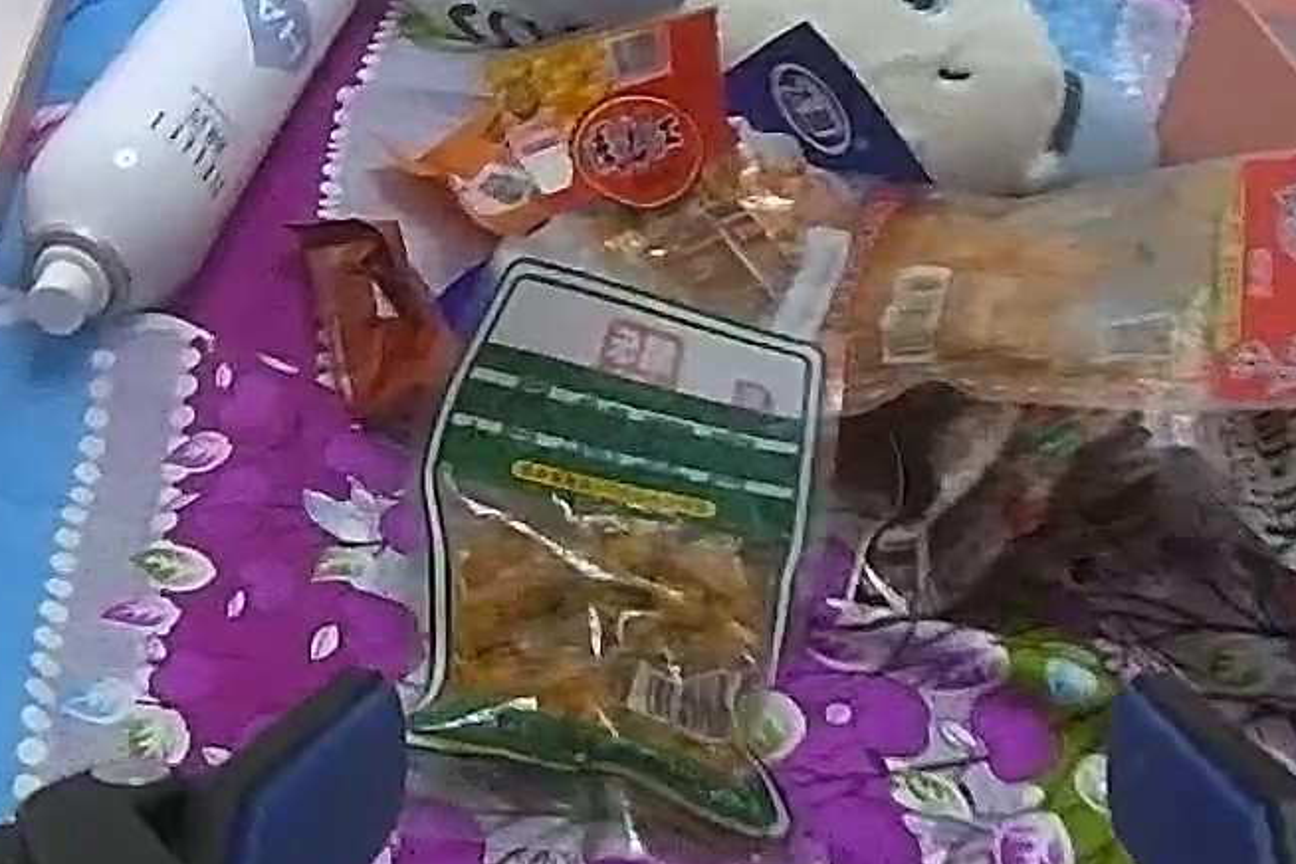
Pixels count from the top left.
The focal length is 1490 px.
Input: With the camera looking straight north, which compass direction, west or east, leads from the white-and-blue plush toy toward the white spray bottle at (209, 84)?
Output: west
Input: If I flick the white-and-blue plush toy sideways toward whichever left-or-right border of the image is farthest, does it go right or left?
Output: left
